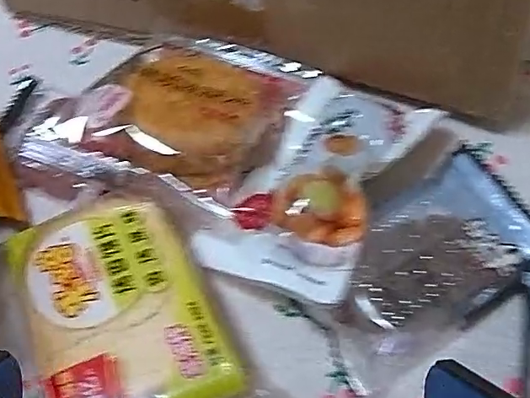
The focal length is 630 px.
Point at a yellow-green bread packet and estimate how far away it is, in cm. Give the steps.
Position in the image: (121, 312)
Endpoints: (31, 348), (208, 287)
Size in the image = √((208 - 31)² + (348 - 287)²) = 187 px
True size ≈ 5.9 cm
Depth = focal length · true size / size in the image = 630 · 5.9 / 187 = 19.9 cm
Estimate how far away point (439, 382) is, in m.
0.128
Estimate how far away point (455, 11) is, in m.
0.194
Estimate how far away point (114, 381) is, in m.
0.178
